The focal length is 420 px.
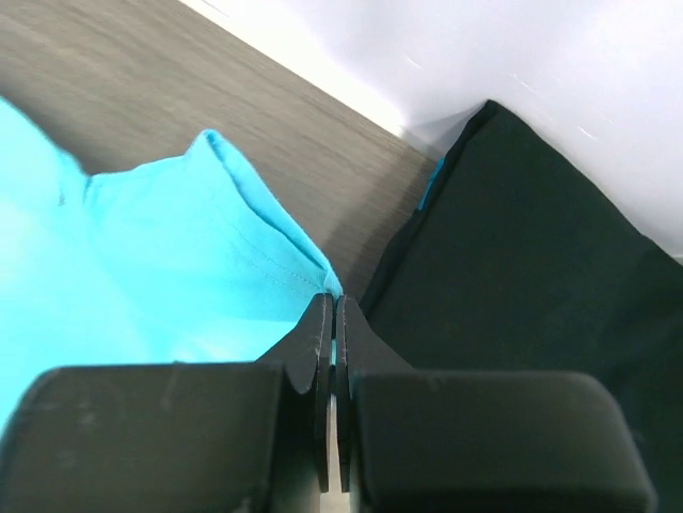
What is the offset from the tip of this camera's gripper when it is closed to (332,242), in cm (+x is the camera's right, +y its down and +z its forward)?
(-0.5, -2.9, 16.9)

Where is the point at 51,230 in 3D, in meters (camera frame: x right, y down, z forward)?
(-0.143, -0.013, 0.202)

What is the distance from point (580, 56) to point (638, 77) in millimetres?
34

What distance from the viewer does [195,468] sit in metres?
0.03

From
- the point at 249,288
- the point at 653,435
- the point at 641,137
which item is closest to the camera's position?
the point at 249,288

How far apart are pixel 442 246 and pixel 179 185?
0.16 m

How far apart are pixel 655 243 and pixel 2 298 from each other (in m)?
0.47

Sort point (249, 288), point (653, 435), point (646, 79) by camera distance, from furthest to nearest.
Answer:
point (653, 435), point (646, 79), point (249, 288)

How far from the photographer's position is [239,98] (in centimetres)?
30.0

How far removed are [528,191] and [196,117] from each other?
0.24 m

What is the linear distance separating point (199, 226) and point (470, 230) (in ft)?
0.55

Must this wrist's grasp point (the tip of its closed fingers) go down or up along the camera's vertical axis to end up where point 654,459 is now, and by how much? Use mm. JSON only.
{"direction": "down", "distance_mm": 122}

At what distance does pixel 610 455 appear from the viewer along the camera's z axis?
3.0 cm

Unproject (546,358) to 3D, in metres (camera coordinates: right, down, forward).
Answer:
(0.136, 0.068, 0.277)

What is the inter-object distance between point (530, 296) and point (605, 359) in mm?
76

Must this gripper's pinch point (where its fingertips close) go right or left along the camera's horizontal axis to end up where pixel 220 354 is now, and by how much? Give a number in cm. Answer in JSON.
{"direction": "left", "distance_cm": 5.7}

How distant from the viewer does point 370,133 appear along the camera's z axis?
0.34 metres

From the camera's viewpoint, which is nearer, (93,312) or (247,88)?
(93,312)

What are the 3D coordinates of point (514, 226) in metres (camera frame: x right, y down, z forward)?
(0.117, -0.020, 0.283)

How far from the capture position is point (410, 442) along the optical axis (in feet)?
0.10

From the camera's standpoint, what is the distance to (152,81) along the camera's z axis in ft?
0.92

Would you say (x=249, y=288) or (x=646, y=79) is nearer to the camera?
(x=249, y=288)

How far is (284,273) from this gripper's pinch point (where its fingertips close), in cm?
4.8

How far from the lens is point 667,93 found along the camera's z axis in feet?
0.76

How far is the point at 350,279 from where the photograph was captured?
0.32m

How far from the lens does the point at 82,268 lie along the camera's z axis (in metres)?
0.20

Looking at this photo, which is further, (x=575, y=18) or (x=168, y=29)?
(x=168, y=29)
